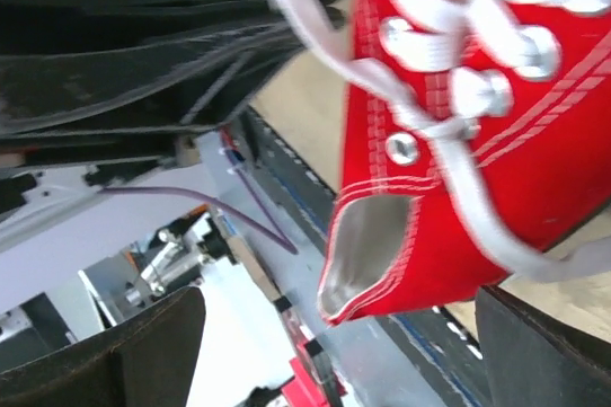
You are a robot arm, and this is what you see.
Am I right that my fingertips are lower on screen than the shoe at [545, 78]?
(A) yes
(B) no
(A)
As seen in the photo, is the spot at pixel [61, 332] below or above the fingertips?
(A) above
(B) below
(B)
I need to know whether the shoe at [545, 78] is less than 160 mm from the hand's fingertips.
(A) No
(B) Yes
(B)
